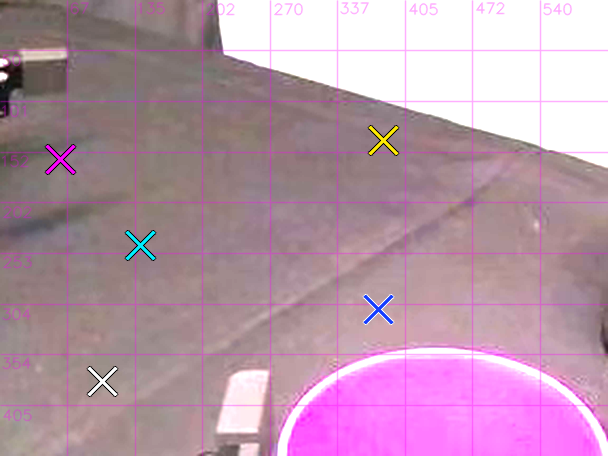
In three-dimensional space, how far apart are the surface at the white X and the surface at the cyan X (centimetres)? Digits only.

10.1

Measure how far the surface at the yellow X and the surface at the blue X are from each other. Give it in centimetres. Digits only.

17.6

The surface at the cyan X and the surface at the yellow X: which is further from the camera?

surface at the yellow X

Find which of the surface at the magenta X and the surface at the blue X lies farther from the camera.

surface at the magenta X

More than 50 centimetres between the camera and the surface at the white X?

No

